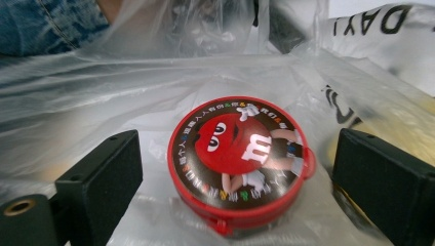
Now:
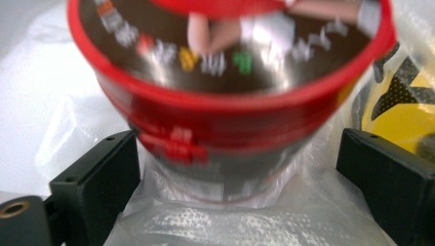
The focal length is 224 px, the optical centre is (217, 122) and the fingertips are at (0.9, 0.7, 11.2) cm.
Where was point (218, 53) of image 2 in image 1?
[234, 191]
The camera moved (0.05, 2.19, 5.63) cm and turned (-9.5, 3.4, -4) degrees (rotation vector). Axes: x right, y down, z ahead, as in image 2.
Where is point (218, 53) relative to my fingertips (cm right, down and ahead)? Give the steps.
Same point in image 1: (234, 191)
Lens distortion: small
Without the rotation = (234, 191) rotated by (9.5, -3.4, 4) degrees = (217, 152)
Shift in y = 152 − 53 = 99 px
Pixels from centre = 152 − 122 = 30 px
Depth = (focal length × move down − pixels from centre × move ahead) / shift = (224 × 2.19 − 30 × 5.63) / 99 = (490.56 − 168.9) / 99 = 321.66 / 99 = 3.2 cm
Right of the camera = (x − centre x) × depth / focal length = (218 − 217) × 3.2 / 224 = 0.0 cm
Down from the camera = (y − centre y) × depth / focal length = (53 − 122) × 3.2 / 224 = -1.0 cm
From the fingertips = (right, down, depth) − fingertips = (0.0, -1.0, 3.2) − (0.9, 0.7, 11.2) = (-0.9, -1.7, -8.0) cm
If I closed now, would that point be between the fingertips? no
